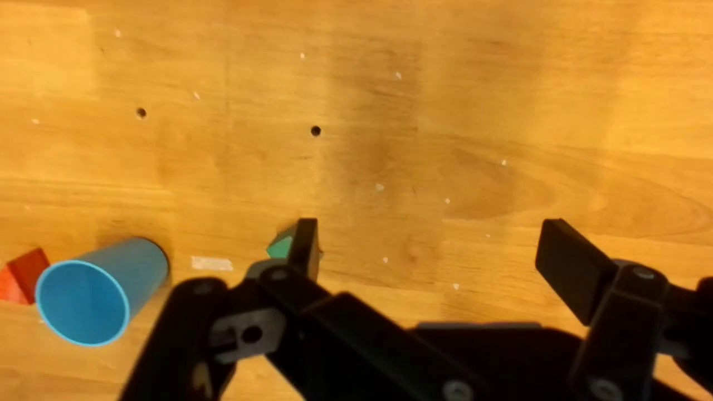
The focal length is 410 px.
Which is closer to the camera if you compare the pale strip located at <211, 263> and point <548, 135>? Use a full sentence.
In the depth comparison of the pale strip located at <211, 263> and point <548, 135>, the closer one is point <548, 135>.

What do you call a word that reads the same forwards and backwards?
A palindrome

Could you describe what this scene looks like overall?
A black two-fingered gripper is open above a worn wooden surface with small holes and pale specks. On the left, a blue cup lies on its side next to a red object, and a small green object is partly hidden by the left finger. Most of the rest of the surface is bare.

From the viewpoint of this shot, is point <341, 246> under 95 cm away? Return a boolean.
True

Need the camera-distance difference: point <84, 351> minus point <548, 90>. I need it in cm. Use a full sentence.
Point <84, 351> is more remote from the camera than point <548, 90> by 10.2 cm.

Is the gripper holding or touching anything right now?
The gripper's jaws are open with nothing held between them, though its left finger is right by a small green object and may be touching it.

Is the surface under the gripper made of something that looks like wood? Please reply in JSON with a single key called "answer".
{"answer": "yes"}

